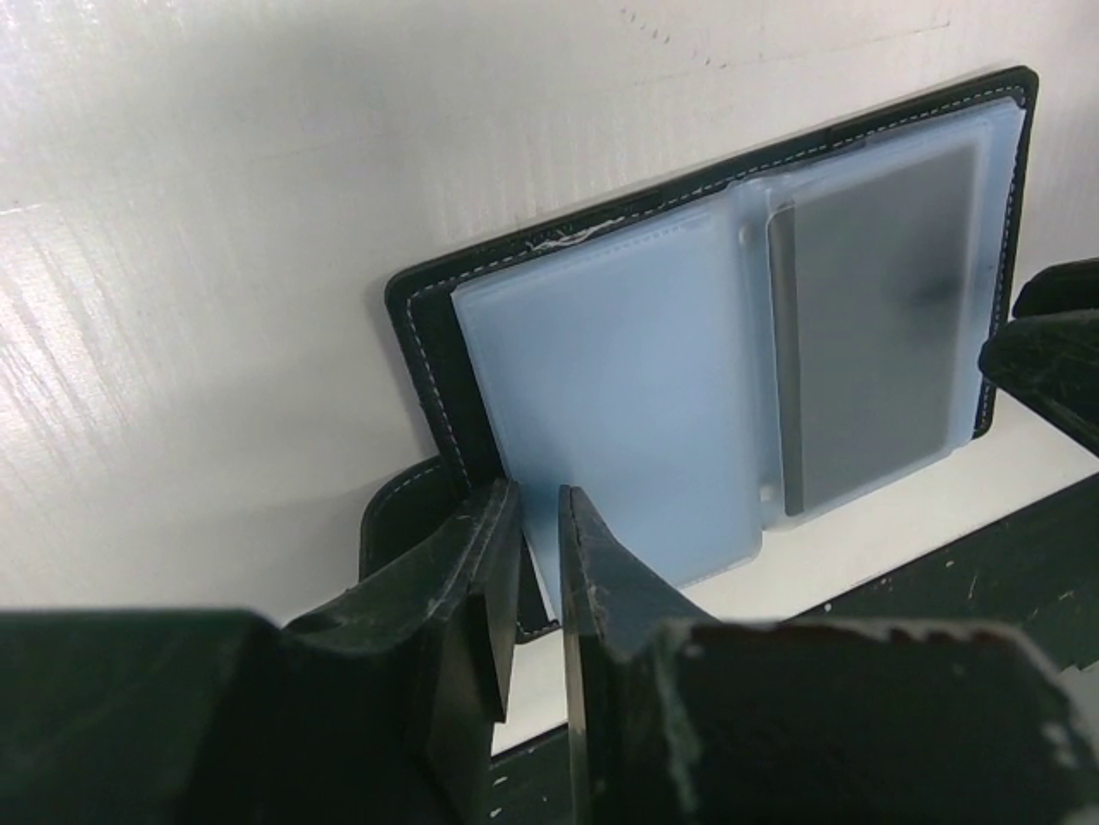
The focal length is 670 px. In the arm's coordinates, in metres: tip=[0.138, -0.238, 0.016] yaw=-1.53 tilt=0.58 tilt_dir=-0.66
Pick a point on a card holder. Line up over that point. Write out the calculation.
Card holder: pixel (730, 348)
Spot straight below the gripper: (535, 491)
Offset right in the picture ~ 0.046 m
Offset up in the picture ~ 0.028 m
Picture right, in the arm's axes = (cos(yaw), sin(yaw)) = (cos(-1.53), sin(-1.53)) = (0.041, -0.999)
Picture up, in the arm's axes = (-sin(yaw), cos(yaw)) = (0.999, 0.041)
Move = offset right * picture right + offset up * picture up = 0.046 * (0.041, -0.999) + 0.028 * (0.999, 0.041) = (0.030, -0.045) m
Target = tip + move = (0.138, -0.238) + (0.030, -0.045) = (0.168, -0.283) m
Distance to move = sqrt(0.030**2 + (-0.045)**2) = 0.054 m
Lined up to begin with (within 0.02 m)? 0.054 >= 0.02, so no
